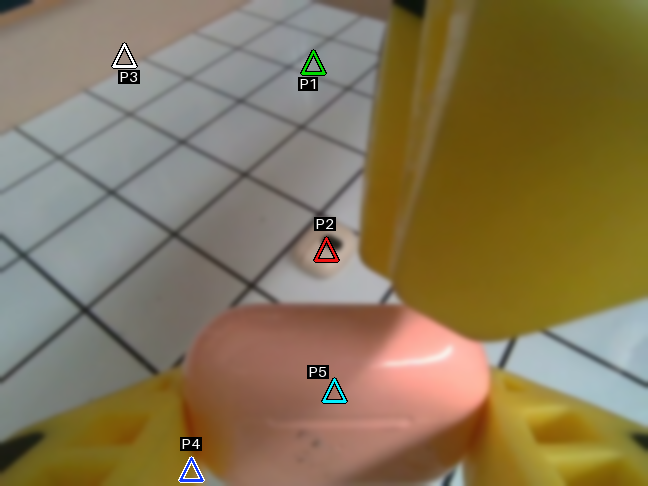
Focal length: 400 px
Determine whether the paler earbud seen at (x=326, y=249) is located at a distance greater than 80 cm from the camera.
no
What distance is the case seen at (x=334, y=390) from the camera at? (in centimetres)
6.7
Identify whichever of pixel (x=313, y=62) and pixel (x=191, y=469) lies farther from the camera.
pixel (x=313, y=62)
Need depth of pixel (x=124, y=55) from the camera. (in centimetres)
56.6
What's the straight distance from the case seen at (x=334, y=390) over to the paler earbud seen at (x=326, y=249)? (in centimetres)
27.2
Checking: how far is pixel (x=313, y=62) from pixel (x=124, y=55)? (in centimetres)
26.9
